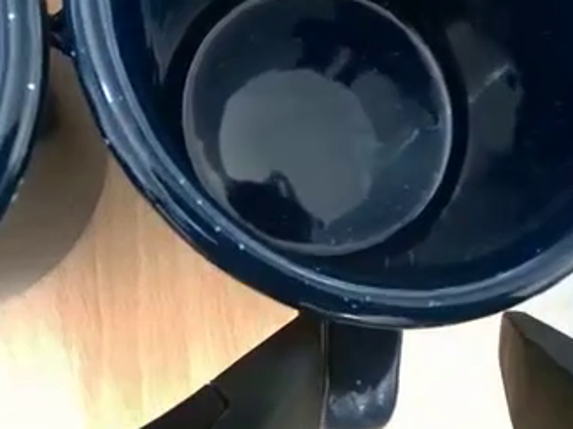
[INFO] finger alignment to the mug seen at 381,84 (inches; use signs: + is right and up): -0.3, 1.7
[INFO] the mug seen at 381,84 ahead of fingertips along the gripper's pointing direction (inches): 1.7
